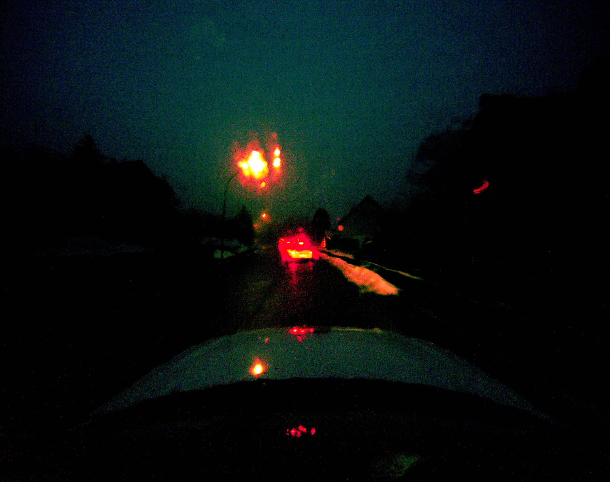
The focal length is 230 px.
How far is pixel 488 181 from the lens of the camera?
39.2 feet

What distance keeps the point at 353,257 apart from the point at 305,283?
10.8m

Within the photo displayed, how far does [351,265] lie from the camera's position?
11.4 m

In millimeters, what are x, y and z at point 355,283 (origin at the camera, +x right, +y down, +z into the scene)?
(1611, 1515, 8018)

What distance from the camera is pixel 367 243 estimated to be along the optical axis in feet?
49.2

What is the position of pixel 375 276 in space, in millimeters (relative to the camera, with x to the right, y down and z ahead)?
(2174, 1177, 7433)

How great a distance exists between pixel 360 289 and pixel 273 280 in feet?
11.6

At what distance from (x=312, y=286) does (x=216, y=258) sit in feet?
42.3

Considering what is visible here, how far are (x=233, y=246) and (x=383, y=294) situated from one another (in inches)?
996

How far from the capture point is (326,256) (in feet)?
63.6

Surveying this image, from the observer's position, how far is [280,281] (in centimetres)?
855

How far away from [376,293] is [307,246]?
32.6 ft

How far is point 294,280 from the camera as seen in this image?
8741 millimetres

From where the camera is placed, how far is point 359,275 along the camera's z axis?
28.0ft

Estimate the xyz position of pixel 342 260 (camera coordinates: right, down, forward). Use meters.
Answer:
(2.03, 1.24, 14.04)

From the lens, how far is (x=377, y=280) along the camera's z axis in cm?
710

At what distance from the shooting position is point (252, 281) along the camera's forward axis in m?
8.57
